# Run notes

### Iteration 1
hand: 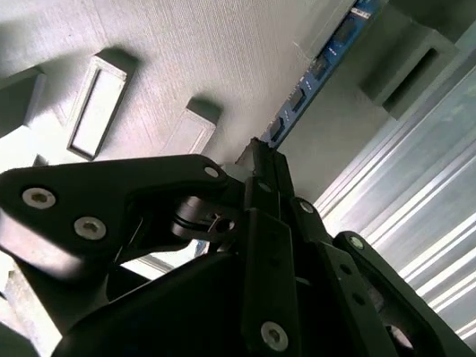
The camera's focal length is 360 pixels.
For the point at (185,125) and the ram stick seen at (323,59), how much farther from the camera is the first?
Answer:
~2.9 cm.

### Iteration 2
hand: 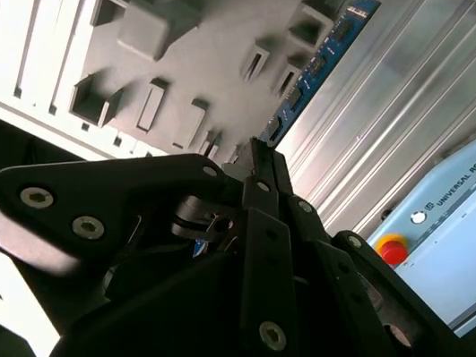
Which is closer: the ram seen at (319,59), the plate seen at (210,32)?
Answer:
The ram.
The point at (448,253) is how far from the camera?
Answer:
~43.9 cm.
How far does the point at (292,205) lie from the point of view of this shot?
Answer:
~12.8 cm.

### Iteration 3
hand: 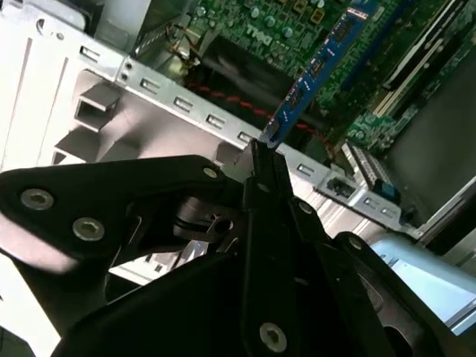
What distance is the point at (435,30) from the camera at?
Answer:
~26.6 cm.
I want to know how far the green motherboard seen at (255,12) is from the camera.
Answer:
~32.5 cm.
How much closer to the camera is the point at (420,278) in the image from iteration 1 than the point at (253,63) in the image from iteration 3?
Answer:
5.1 cm.

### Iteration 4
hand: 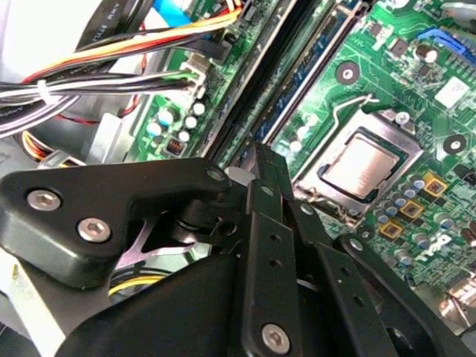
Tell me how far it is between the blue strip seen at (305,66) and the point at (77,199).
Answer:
~12.1 cm.
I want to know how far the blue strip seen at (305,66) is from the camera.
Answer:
~16.3 cm.
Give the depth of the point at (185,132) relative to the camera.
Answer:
~18.8 cm.
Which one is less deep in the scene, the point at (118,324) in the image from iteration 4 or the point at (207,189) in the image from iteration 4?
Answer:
The point at (118,324) in the image from iteration 4.
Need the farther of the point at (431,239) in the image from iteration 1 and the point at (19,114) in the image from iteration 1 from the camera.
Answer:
The point at (431,239) in the image from iteration 1.
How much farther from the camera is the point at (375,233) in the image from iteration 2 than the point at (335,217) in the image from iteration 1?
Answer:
20.5 cm.
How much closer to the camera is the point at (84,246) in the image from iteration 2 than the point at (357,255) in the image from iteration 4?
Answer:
4.7 cm.
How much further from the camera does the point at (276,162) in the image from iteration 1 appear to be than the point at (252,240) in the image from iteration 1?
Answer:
~6.5 cm.
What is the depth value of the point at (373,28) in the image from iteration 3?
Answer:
~33.3 cm.
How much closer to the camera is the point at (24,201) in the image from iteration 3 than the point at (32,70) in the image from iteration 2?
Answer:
30.9 cm.
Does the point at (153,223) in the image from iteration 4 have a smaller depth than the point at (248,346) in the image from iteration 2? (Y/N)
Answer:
N.
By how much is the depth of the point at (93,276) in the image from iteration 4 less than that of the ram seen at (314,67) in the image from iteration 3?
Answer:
9.6 cm.
